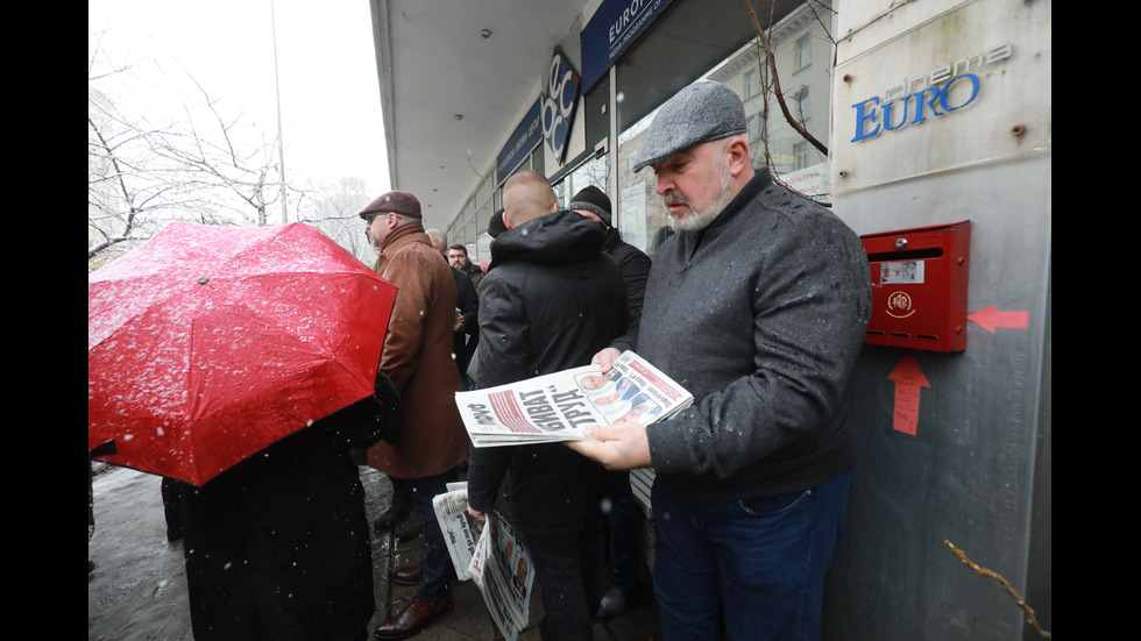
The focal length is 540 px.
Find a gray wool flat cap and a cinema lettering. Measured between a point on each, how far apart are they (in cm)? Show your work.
Gray wool flat cap: at (692, 121), depth ≈ 109.7 cm
Cinema lettering: at (926, 94), depth ≈ 116.4 cm
Difference in the image plane ≈ 52.2 cm
Depth difference = 116.4 - 109.7 = 6.7 cm
Distance = √(difference in the image plane² + depth difference²) = √(52.2² + 6.7²) = 52.6 cm
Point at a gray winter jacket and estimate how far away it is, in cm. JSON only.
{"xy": [756, 344], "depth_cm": 102.1}
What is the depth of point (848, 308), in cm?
95.8
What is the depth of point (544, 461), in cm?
148.9
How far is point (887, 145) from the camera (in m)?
1.258
